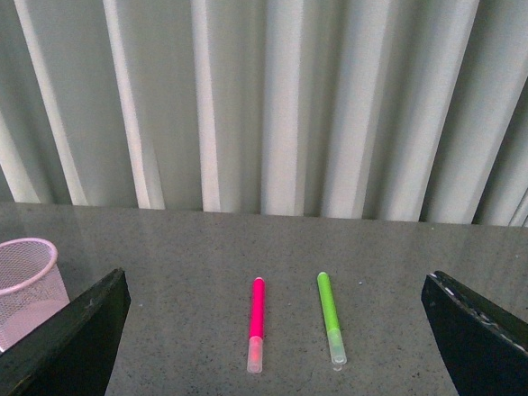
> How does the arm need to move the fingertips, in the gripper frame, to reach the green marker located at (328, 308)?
Roughly 100 millimeters to the right, 265 millimeters down and 239 millimeters forward.
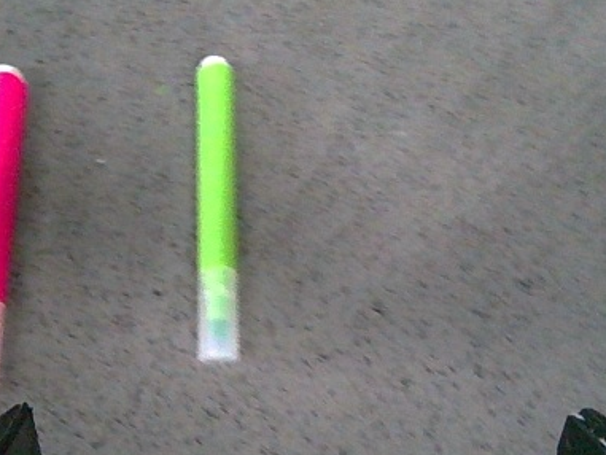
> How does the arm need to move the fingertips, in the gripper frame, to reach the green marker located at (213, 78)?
Roughly 19 millimeters to the left, 11 millimeters up and 201 millimeters forward.
